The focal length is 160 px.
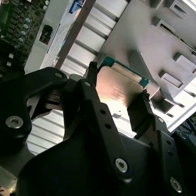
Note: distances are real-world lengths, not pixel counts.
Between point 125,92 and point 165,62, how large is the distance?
24.7 centimetres

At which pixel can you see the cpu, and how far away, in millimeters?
[120,91], 145 millimeters

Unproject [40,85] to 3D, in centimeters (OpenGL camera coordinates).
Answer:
(-3.2, 0.7, -9.1)

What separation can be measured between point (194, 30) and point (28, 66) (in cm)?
31.1

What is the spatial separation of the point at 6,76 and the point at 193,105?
449 mm

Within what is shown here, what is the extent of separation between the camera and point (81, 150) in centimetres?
7.0

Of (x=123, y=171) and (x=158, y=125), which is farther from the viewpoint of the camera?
(x=158, y=125)

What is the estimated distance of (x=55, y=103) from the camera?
107 mm

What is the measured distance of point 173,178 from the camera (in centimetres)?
6.8

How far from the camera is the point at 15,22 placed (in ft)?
0.983

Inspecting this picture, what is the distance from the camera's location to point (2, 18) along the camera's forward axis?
30.1 cm

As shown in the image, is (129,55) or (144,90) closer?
(144,90)

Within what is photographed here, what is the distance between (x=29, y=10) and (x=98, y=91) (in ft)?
0.809

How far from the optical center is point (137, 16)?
302 millimetres

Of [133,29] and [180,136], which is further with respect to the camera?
[133,29]

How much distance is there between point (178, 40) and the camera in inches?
12.65

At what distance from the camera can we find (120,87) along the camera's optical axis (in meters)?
0.144

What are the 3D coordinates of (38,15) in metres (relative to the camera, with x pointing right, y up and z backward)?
(-0.108, 0.151, -0.296)
